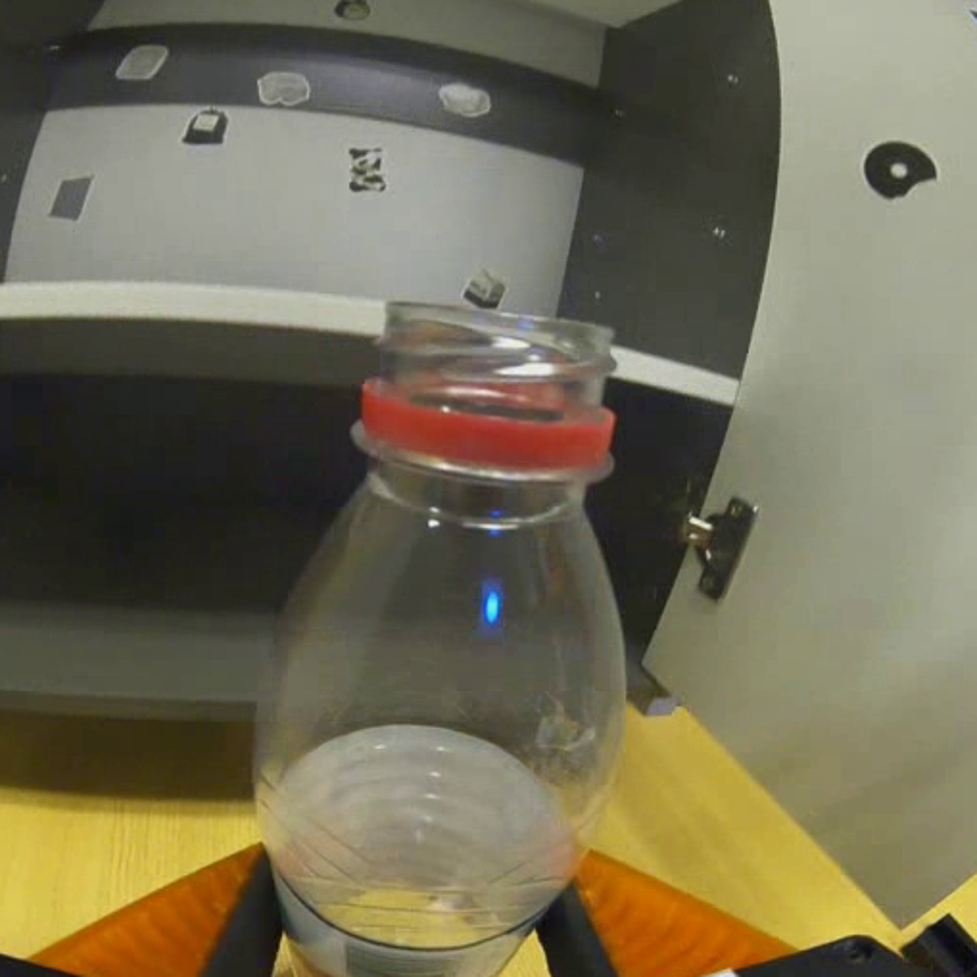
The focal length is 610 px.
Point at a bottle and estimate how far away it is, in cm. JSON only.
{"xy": [440, 703], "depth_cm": 7.8}
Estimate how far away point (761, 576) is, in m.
0.27
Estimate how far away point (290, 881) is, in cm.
9.6
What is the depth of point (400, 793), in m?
0.08
